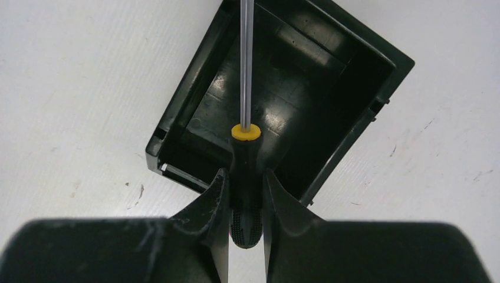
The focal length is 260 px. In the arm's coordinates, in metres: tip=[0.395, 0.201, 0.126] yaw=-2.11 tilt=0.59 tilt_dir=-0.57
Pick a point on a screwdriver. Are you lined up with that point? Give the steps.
Screwdriver: pixel (245, 141)
Where the gripper would land: (248, 174)
Offset right in the picture ≈ -0.002 m
Offset up in the picture ≈ 0.025 m
Picture right, in the arm's axes = (cos(yaw), sin(yaw)) = (cos(-2.11), sin(-2.11)) = (-0.513, -0.858)
Picture up, in the arm's axes = (-sin(yaw), cos(yaw)) = (0.858, -0.513)
Move = offset right × picture right + offset up × picture up = -0.002 × (-0.513, -0.858) + 0.025 × (0.858, -0.513) = (0.022, -0.011) m
New position = tip + move = (0.395, 0.201) + (0.022, -0.011) = (0.417, 0.190) m
Distance to move = √(0.022² + (-0.011)²) = 0.025 m
Lined up (within 0.02 m)? 0.025 ≥ 0.02, so no
